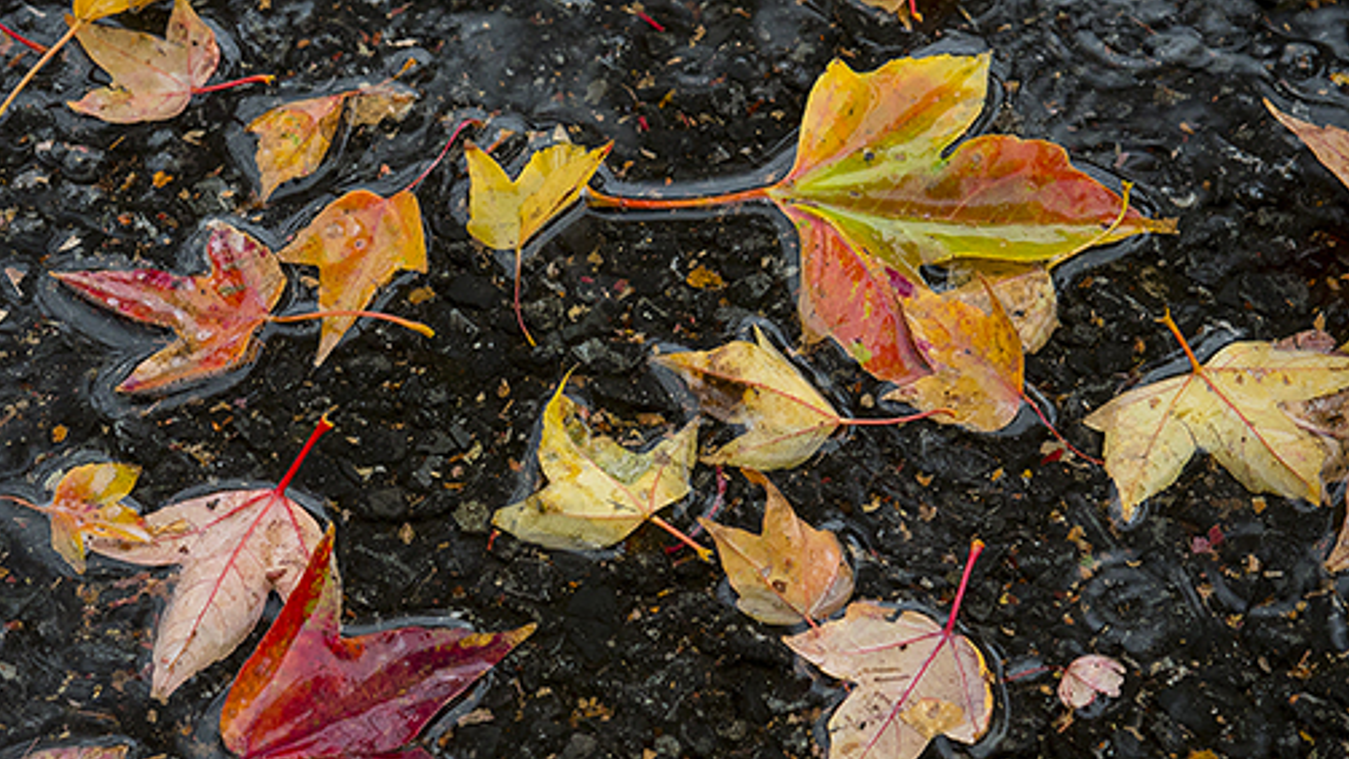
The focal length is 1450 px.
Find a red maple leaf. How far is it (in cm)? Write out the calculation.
Location: (352, 709)
Edge pixels: (223, 706), (524, 639)
Size in the image = √((524 - 223)² + (706 - 639)²) = 308 px
Real size ≈ 5.5 cm
Distance = focal length · real size / size in the image = 1450 · 5.5 / 308 = 25.9 cm
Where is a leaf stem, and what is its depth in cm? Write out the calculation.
Location: (677, 202)
Edge pixels: (588, 202), (771, 197)
Size in the image = √((771 - 588)² + (202 - 197)²) = 183 px
Real size ≈ 4.0 cm
Distance = focal length · real size / size in the image = 1450 · 4.0 / 183 = 31.7 cm
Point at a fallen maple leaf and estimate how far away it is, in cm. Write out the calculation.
Location: (923, 215)
Edge pixels: (591, 194), (1170, 226)
Size in the image = √((1170 - 591)² + (226 - 194)²) = 580 px
Real size ≈ 11.9 cm
Distance = focal length · real size / size in the image = 1450 · 11.9 / 580 = 29.8 cm
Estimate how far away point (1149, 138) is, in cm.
32.4
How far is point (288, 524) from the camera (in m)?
0.282
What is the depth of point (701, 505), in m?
0.286
